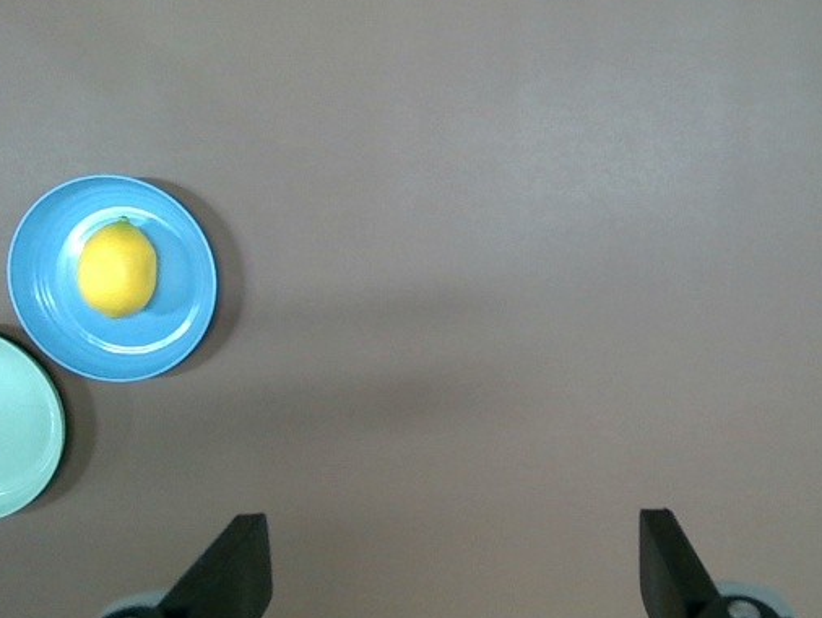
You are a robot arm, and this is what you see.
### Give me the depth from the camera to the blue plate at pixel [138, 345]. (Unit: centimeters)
61.7

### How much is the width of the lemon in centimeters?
7.6

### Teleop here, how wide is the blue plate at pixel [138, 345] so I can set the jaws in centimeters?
19.8

